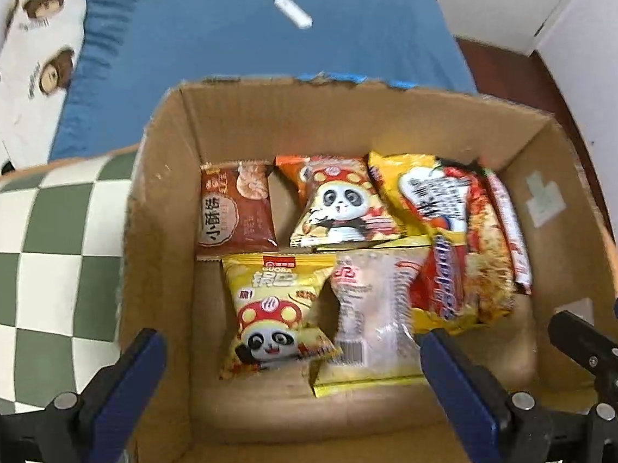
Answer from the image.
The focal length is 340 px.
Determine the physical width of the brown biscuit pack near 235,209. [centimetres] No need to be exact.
Best guess: 6 cm.
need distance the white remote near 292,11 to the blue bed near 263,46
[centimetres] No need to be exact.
Roughly 19 cm.
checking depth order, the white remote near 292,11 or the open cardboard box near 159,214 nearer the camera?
The open cardboard box is closer.
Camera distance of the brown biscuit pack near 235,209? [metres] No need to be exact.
I'd say 0.27 m.
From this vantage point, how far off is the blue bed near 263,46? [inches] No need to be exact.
Roughly 31 in from the viewpoint.
